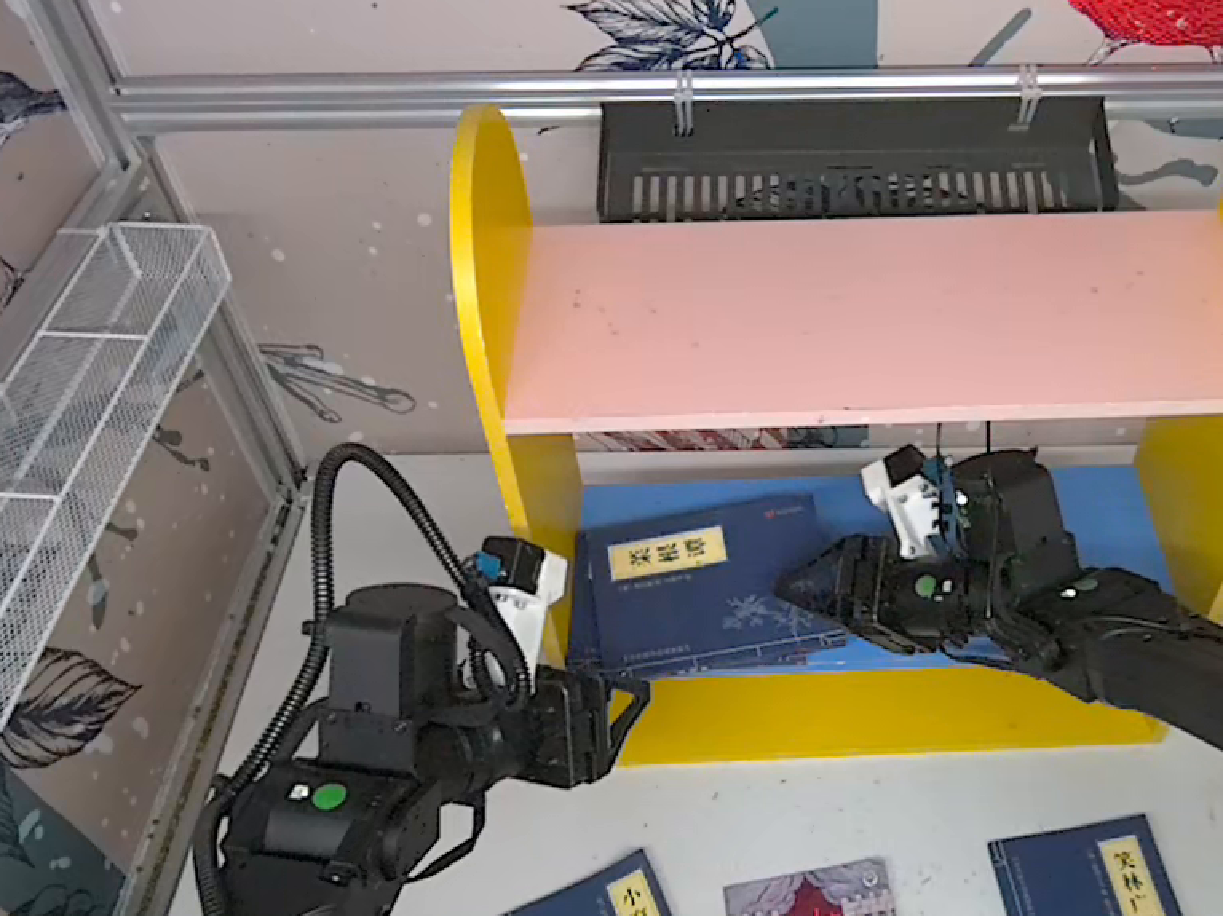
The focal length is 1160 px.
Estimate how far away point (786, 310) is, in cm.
75.8
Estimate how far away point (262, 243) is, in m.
1.070
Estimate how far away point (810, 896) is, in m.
0.911
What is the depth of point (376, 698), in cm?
58.4
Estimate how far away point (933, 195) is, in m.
1.069
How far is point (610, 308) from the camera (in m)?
0.758
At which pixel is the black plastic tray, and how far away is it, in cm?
(701, 171), 95.5 cm
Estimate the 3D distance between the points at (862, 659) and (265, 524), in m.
0.715
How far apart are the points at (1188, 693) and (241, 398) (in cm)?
96.5
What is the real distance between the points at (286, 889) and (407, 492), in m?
0.236
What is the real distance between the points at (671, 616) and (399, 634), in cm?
34.0
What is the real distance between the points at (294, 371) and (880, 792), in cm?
72.5
